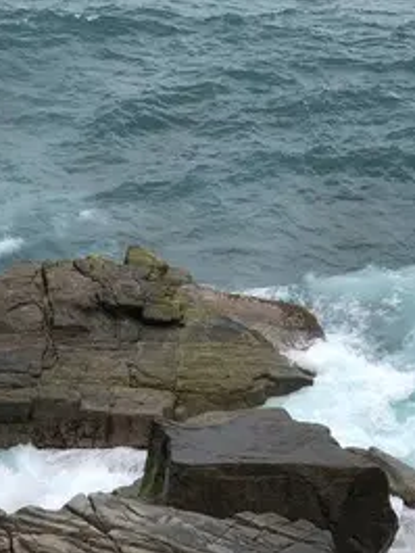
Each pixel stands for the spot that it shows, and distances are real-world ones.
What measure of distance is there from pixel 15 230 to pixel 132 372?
46.8 ft

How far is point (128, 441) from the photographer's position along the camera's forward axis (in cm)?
4238

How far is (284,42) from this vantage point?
72.5m

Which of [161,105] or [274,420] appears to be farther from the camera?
[161,105]

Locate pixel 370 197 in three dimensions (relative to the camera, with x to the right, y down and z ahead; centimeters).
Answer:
(658, -319, 6002)

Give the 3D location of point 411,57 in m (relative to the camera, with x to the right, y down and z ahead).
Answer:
(9.68, -10.37, 70.88)

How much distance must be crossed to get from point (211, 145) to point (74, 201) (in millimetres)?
8035

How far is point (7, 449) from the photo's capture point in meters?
42.8

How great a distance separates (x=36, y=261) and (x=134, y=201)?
871cm

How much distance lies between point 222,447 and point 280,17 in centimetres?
4154

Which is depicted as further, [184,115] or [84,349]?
[184,115]

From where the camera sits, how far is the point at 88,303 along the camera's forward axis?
148 ft

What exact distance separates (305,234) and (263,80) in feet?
46.4

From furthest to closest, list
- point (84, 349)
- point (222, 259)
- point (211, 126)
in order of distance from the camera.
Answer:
point (211, 126) → point (222, 259) → point (84, 349)

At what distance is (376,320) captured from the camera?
51.3 metres

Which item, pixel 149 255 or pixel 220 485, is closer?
pixel 220 485

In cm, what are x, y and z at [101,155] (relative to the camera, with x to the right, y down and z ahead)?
(-452, -513, 6235)

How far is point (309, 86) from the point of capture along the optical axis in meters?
68.7

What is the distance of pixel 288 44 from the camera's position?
7232cm

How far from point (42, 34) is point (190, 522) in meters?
42.3

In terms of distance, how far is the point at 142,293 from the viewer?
1813 inches

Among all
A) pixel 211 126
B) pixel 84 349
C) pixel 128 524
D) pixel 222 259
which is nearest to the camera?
pixel 128 524

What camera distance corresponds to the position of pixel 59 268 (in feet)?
152
